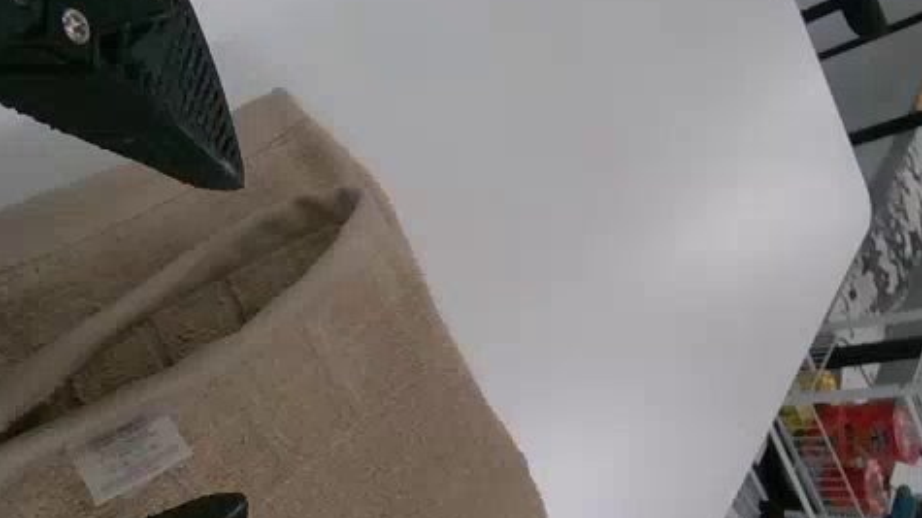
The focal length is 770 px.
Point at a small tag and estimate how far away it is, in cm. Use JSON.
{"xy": [125, 458], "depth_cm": 23.7}
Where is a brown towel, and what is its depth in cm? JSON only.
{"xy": [263, 315], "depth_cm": 25.8}
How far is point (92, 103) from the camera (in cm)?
13.3
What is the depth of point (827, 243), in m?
0.731
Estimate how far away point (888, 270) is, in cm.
322.2
